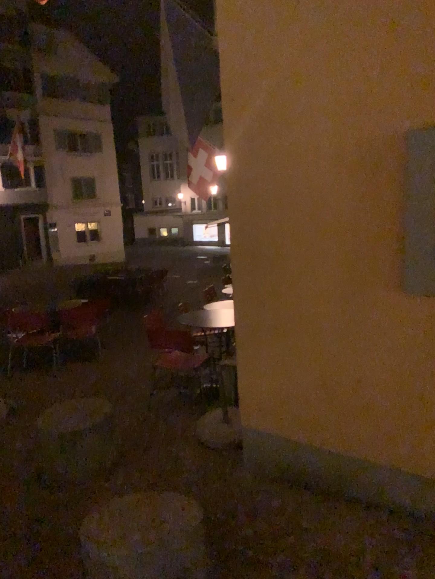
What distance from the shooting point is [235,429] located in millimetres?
3377

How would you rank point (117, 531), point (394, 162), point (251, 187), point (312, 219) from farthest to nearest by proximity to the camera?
point (251, 187), point (312, 219), point (394, 162), point (117, 531)

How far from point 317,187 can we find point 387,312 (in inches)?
26.8

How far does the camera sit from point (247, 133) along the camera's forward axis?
2506 mm

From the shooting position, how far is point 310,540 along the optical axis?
228 cm

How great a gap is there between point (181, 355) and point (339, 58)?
2578 mm

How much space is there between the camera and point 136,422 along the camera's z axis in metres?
4.05

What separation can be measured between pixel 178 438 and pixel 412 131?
8.87 ft

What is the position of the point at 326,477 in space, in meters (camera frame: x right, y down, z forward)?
(0.59, 1.05, 2.59)

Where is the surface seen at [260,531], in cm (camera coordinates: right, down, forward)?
(22, 123, 238)

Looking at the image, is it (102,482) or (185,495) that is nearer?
(185,495)

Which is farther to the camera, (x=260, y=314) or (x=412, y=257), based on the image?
(x=260, y=314)

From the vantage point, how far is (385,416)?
2.34 meters

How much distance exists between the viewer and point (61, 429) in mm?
2994

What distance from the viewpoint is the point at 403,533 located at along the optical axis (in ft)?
7.31

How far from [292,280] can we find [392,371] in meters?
0.66

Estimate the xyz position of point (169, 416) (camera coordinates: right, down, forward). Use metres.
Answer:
(-0.41, 1.16, 4.19)

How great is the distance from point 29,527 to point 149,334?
1697mm

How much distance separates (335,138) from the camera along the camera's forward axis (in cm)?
224

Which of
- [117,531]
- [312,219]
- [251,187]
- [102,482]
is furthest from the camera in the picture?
[102,482]

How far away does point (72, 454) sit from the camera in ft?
9.92

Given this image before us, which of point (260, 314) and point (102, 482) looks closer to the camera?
point (260, 314)

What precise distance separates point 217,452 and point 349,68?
2.53m
